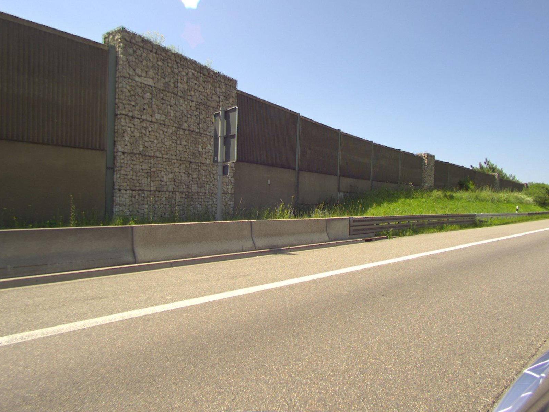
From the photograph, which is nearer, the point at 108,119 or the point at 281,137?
the point at 108,119

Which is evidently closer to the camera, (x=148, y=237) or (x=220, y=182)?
(x=148, y=237)

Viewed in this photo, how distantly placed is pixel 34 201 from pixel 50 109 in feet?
7.25

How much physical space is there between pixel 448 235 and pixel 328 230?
7.06 m

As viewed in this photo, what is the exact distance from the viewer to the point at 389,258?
9434mm

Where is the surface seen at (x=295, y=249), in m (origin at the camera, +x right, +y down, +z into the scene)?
(0.65, 1.30, 10.76)

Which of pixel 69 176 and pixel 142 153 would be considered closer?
pixel 69 176

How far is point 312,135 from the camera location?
18715mm

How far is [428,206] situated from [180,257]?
2315cm

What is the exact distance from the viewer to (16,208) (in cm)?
778

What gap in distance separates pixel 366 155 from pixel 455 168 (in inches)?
773

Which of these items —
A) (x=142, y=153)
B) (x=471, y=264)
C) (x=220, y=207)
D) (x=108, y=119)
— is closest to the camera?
(x=471, y=264)

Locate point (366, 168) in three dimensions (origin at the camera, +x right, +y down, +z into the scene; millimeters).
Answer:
(6567, -2582, 24690)

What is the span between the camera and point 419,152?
109 ft

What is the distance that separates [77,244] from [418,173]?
100 feet

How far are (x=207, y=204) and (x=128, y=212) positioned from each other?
320cm

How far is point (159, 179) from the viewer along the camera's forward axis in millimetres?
10458

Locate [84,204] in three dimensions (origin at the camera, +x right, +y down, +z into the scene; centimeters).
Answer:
(-501, -3, 880)

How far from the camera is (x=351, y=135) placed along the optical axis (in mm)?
22807

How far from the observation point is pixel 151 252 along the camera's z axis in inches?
308

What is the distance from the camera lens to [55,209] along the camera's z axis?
8353 mm

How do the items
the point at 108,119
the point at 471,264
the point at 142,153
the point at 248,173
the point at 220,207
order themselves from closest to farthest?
1. the point at 471,264
2. the point at 108,119
3. the point at 142,153
4. the point at 220,207
5. the point at 248,173

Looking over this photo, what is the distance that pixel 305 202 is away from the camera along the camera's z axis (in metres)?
18.3
